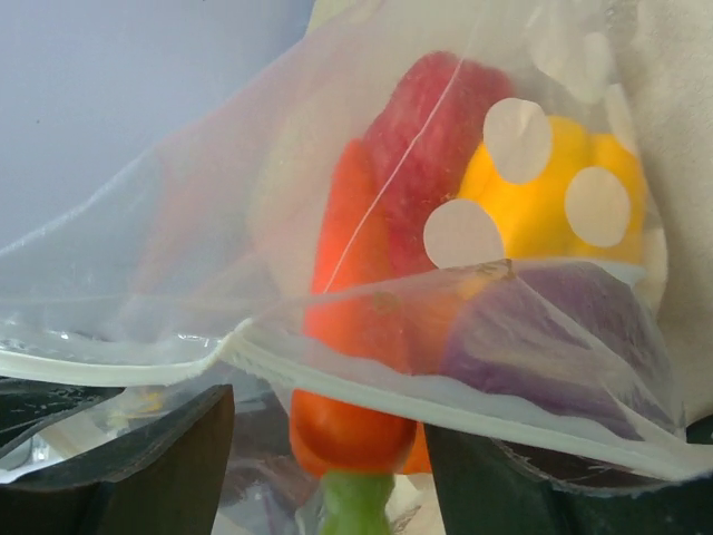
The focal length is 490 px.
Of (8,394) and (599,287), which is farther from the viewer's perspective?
(599,287)

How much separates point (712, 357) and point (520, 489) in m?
0.17

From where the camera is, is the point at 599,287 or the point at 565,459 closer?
the point at 565,459

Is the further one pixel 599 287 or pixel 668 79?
pixel 668 79

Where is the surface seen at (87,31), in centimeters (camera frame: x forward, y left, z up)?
(40.7, 23.4, 20.5)

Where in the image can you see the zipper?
(72,362)

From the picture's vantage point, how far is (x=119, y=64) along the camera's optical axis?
43.5 centimetres

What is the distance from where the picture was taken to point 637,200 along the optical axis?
0.20 metres

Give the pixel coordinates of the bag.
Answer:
[185, 245]

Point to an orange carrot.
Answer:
[353,422]

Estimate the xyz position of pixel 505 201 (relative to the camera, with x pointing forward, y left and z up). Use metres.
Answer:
(0.188, -0.057, 0.025)

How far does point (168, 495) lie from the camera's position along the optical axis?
0.263 ft

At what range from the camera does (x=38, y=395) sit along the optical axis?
12.2 centimetres

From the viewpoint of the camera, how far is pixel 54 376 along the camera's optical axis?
0.11 metres

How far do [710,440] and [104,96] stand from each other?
509mm

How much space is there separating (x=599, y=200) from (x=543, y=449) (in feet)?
0.46

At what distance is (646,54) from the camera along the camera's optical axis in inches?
8.47

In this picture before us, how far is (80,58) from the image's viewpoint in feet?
1.37

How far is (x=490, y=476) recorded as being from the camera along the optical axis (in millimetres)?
81
